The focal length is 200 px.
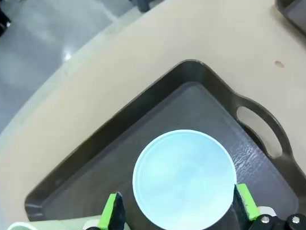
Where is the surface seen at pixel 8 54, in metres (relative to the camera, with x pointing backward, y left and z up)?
(-1.872, 1.666, 0.698)

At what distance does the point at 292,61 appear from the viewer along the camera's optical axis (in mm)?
263

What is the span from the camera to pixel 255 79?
0.273m

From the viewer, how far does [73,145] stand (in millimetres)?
325

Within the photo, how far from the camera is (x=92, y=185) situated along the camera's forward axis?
0.293 meters

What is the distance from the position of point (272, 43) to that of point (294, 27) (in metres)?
0.061

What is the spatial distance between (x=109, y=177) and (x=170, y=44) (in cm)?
23.0

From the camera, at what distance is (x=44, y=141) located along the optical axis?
1.138 feet

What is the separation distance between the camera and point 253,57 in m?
0.283

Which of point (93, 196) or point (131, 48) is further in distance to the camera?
point (131, 48)

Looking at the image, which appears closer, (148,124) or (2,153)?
(148,124)

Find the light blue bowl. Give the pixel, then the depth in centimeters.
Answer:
(183, 180), 22.0 centimeters

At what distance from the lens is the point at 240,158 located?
0.246m

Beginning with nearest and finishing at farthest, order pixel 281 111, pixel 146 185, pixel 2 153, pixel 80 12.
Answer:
pixel 146 185, pixel 281 111, pixel 2 153, pixel 80 12

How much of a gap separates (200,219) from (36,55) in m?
2.014

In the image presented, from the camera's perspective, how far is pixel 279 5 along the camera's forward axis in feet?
0.883

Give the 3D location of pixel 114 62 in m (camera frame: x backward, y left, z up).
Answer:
(-0.349, 0.068, 0.092)

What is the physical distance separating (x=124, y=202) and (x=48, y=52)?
1796 millimetres
